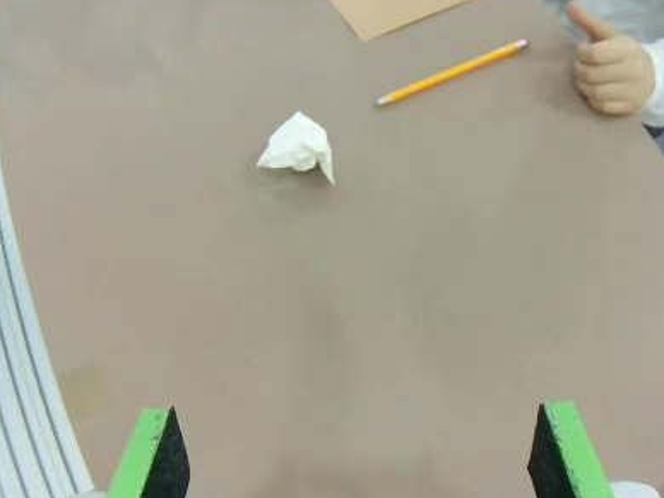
Prompt: the depth at pixel (416, 426)? Tell me briefly.
Response: Around 46.0 centimetres.

Prompt: Report the depth value at pixel (527, 19). Tell me briefly.
Response: I'd estimate 61.7 centimetres.

Prompt: Distance, pixel (358, 303) to pixel (64, 391)? Tell me briefly.
Response: roughly 25.4 centimetres

